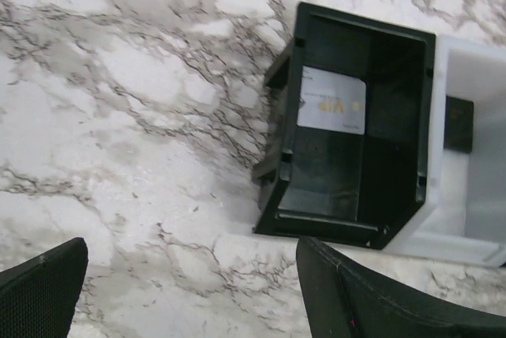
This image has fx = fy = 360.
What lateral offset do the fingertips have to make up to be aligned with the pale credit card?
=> Roughly 5.1 inches right.
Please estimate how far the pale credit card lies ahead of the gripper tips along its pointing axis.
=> 8.7 inches or so.
